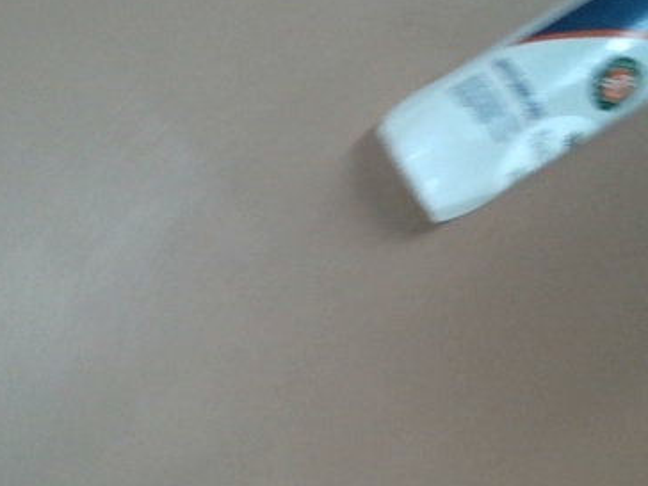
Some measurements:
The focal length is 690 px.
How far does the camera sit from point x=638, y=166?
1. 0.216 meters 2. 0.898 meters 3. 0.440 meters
3
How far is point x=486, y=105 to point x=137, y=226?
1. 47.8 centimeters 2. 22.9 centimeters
2
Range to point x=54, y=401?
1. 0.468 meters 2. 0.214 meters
1
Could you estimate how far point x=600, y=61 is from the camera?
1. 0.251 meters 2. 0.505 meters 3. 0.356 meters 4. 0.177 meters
3
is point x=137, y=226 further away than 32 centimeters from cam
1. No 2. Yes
2
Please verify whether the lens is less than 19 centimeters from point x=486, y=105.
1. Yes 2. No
2
